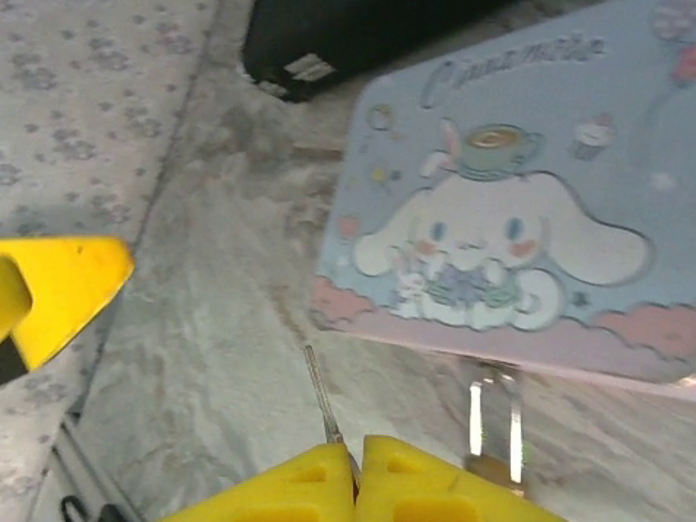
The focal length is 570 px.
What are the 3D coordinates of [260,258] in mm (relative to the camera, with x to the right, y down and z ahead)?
(-71, -2, 464)

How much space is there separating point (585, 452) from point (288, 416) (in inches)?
7.99

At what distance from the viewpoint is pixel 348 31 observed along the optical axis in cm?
37.0

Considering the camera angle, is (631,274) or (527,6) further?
(527,6)

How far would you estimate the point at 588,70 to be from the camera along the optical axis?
0.194 metres

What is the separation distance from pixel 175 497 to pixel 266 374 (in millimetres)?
141

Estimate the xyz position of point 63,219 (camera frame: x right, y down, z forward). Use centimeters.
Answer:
(-33.7, -4.9, 67.1)

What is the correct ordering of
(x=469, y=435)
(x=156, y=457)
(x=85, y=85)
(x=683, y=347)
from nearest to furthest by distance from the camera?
(x=683, y=347), (x=469, y=435), (x=156, y=457), (x=85, y=85)

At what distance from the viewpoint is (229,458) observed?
0.416 meters

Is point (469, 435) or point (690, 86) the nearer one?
point (690, 86)

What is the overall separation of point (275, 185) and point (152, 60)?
0.351 m

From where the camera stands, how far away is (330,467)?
0.269ft

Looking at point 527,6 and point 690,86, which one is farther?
point 527,6

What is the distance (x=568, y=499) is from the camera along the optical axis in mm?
232

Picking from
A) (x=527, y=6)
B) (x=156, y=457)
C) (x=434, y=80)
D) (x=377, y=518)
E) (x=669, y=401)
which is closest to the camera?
(x=377, y=518)

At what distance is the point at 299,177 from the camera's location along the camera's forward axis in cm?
45.6

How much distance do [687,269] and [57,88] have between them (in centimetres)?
68.4

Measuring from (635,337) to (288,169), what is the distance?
13.90 inches

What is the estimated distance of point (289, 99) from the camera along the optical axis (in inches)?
18.28

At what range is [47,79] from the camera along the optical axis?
0.641m

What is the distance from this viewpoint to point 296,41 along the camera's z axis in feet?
1.289

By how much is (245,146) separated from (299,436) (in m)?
0.293

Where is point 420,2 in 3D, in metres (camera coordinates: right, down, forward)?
(0.043, -0.154, 0.336)
